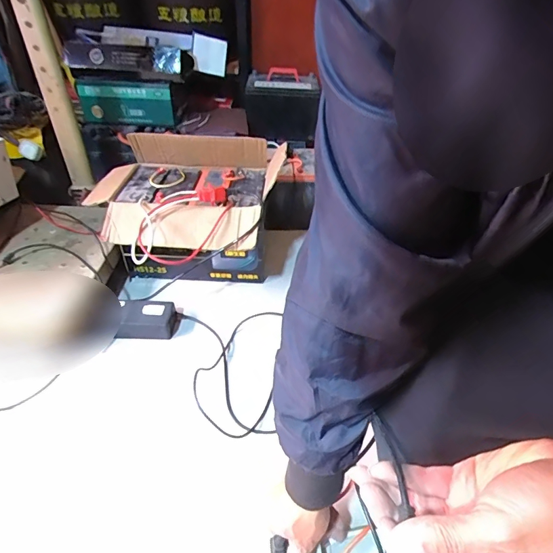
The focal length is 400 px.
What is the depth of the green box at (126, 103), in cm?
116.6
